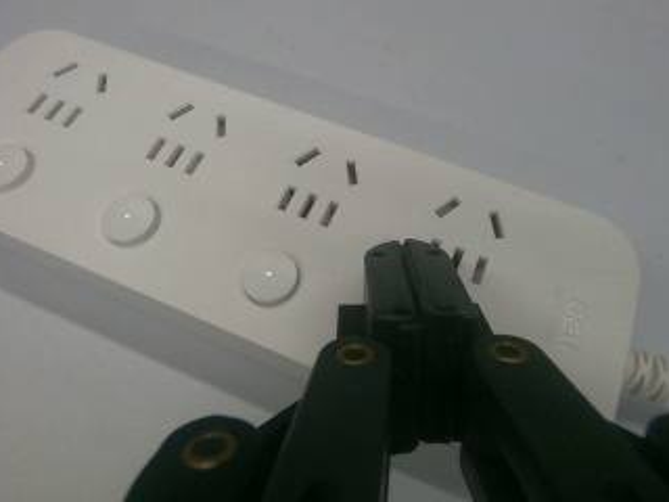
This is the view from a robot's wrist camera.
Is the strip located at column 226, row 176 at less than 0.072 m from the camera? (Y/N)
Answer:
N
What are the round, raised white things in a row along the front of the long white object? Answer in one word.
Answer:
Buttons
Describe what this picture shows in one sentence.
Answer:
A black robotic gripper with its jaws closed is held over a white power strip with several sockets and round buttons, lying on a pale surface.
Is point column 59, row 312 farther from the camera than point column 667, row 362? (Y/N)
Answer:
Y
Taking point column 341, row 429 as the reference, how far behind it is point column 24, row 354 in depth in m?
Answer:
Point column 24, row 354 is 0.089 m farther back.
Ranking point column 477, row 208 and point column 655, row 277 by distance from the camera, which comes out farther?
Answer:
Point column 655, row 277, it's more distant.
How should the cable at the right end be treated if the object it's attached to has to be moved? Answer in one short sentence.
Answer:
Lift the object by its body and leave the cable slack rather than pulling on it.
